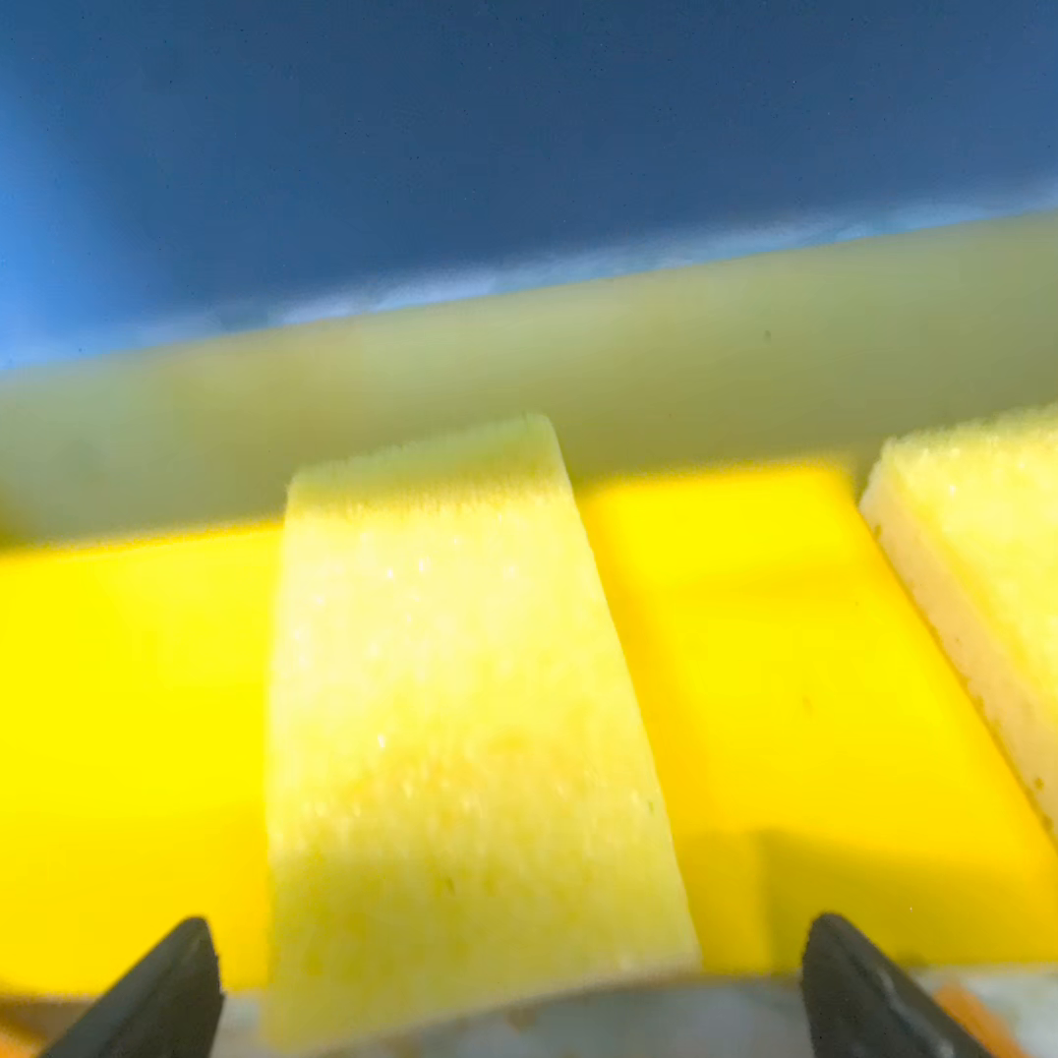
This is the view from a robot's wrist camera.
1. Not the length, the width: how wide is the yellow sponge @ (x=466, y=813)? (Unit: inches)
approximately 2.7 in
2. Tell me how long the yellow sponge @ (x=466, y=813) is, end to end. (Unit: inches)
approximately 4.5 in
